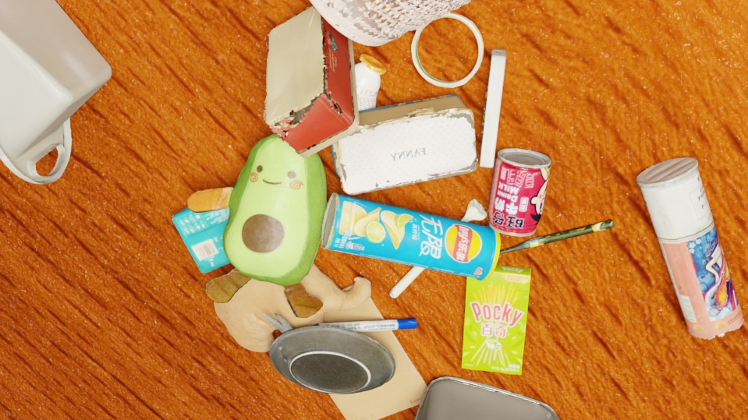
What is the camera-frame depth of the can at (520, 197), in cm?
87.6
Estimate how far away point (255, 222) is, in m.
0.858
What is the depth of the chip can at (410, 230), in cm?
87.6
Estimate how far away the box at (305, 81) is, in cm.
80.8
